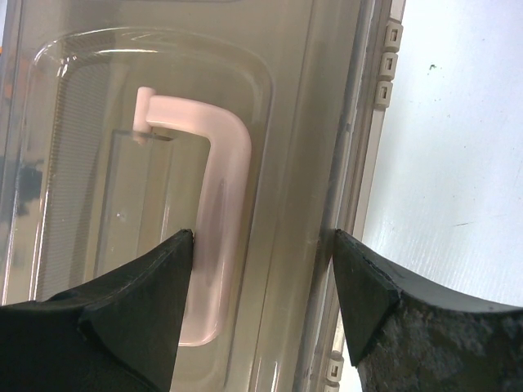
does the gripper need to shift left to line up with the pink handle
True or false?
True.

